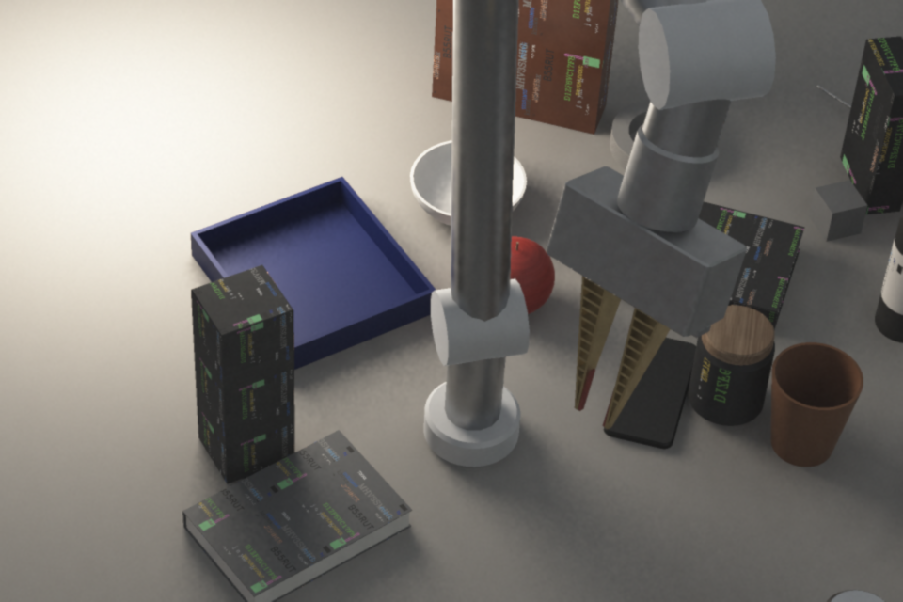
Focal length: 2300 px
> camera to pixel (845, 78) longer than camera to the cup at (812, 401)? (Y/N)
Y
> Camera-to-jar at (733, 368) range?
Looks like 7.3 feet.
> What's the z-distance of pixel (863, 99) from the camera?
Roughly 8.2 feet.
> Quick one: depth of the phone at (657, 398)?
The depth is 7.6 feet.
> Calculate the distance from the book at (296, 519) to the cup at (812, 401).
approx 1.7 feet
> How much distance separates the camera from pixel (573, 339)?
7.8 feet, roughly.
